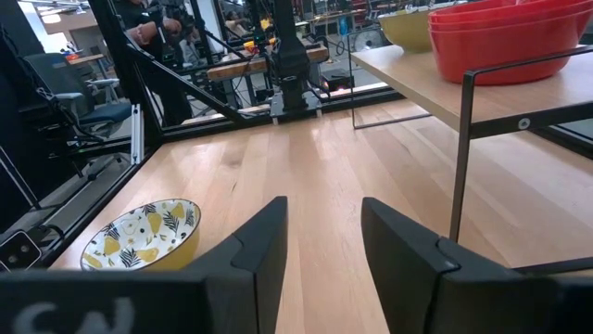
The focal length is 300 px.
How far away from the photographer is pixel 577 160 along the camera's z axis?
15.05 inches

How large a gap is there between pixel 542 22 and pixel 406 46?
25.5cm

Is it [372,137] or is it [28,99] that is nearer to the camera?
[372,137]

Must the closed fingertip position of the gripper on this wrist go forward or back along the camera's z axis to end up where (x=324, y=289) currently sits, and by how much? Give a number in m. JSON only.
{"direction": "forward", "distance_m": 0.178}

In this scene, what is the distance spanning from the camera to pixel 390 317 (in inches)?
3.29

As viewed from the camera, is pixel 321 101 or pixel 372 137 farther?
pixel 321 101

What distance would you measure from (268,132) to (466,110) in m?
0.541

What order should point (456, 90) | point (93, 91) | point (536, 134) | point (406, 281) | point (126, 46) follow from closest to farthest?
point (406, 281)
point (456, 90)
point (536, 134)
point (126, 46)
point (93, 91)

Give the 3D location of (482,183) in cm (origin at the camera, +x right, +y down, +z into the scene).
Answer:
(23.5, 1.8, 38.1)

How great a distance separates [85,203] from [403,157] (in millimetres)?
565

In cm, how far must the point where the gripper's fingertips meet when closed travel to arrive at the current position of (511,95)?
19.8

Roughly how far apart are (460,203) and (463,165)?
32 millimetres

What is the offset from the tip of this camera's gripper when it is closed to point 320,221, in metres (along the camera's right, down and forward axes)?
(0.018, 0.047, 0.268)

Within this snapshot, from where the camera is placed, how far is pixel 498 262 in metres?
0.276

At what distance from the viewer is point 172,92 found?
83.6 centimetres

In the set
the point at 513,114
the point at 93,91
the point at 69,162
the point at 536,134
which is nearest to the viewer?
the point at 513,114

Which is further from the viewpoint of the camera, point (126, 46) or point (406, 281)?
point (126, 46)

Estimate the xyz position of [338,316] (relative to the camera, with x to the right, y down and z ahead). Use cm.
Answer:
(3.6, 12.8, 26.0)

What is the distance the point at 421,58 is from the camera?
395 mm

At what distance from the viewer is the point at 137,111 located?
0.764 metres

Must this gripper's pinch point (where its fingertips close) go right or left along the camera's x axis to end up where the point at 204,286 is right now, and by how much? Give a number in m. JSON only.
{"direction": "left", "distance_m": 0.021}

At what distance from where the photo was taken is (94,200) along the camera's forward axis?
21.81 inches

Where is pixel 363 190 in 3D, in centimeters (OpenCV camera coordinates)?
(9.2, 3.0, 41.7)

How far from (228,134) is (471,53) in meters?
0.594

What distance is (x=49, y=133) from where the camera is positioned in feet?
2.581

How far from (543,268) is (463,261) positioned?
276 millimetres

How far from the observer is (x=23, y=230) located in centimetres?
39.2
